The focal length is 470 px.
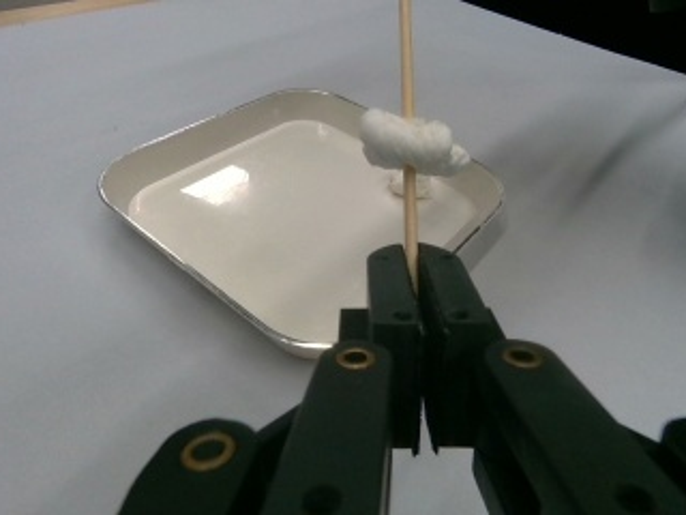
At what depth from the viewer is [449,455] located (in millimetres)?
151

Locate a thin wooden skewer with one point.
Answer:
[408,78]

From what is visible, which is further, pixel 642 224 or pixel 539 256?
pixel 642 224

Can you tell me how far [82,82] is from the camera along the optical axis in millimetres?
307

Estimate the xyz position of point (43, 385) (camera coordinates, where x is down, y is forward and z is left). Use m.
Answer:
(0.042, 0.158, 0.099)

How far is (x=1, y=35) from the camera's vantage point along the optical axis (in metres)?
0.345

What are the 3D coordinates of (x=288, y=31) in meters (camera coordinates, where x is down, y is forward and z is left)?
(-0.196, 0.405, 0.047)

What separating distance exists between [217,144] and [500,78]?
0.246m

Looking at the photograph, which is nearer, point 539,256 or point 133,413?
point 133,413

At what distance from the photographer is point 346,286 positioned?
0.198m

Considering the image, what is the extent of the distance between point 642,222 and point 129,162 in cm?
26.9

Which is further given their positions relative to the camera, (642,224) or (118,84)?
(118,84)

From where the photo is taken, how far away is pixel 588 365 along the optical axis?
0.591 ft

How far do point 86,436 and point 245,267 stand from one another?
3.31 inches

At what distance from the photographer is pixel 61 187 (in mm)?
230

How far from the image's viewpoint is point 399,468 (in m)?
0.147

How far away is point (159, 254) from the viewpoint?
20.4cm
